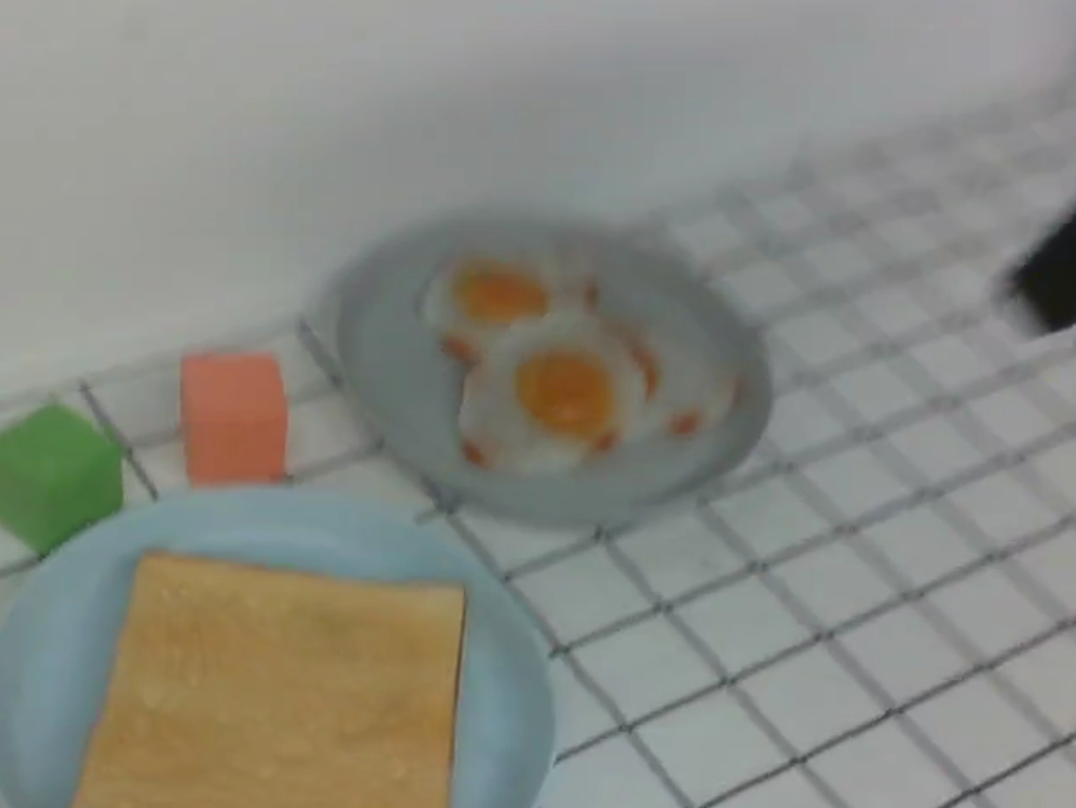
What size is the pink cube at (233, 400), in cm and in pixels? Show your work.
Real span ~ 5.0 cm
Edges: (231, 355), (237, 483)
Span in the image = sqrt((237 - 231)**2 + (483 - 355)**2) = 128 px
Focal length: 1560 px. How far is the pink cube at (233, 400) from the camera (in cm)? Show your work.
Depth = focal length * real span / span in the image = 1560 * 5.0 / 128 = 60.9 cm
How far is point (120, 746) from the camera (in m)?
0.474
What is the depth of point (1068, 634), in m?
0.643
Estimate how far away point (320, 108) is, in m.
0.621
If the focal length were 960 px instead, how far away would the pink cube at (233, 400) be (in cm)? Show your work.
Depth = focal length * real span / span in the image = 960 * 5.0 / 128 = 37.5 cm
